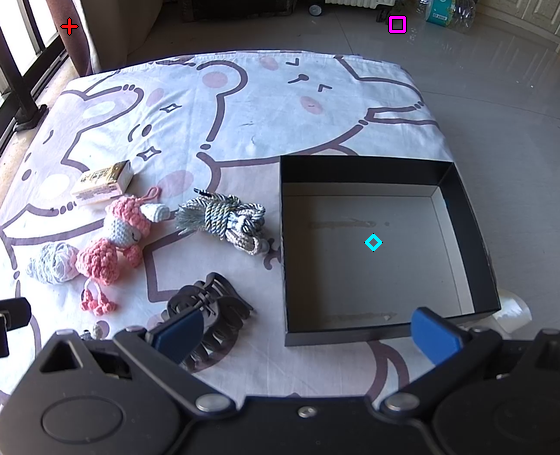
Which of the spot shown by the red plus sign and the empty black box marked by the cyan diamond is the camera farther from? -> spot shown by the red plus sign
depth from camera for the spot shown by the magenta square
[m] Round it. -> 1.03
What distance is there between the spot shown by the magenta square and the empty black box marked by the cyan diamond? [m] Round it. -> 1.13
